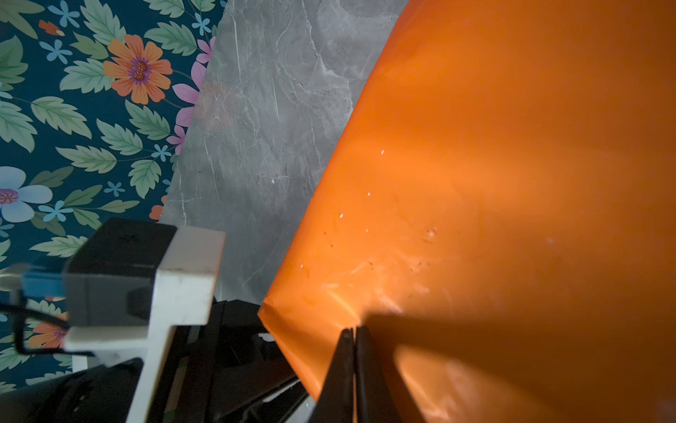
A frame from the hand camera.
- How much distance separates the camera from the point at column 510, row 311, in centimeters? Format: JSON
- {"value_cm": 6.9}
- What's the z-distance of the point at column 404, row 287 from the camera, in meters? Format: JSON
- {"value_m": 0.087}
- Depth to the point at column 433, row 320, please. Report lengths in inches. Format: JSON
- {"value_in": 3.2}
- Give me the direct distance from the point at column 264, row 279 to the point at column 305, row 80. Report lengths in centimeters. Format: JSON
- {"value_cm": 21.0}
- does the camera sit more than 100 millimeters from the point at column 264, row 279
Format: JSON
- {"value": true}
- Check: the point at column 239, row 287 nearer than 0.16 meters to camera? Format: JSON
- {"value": false}
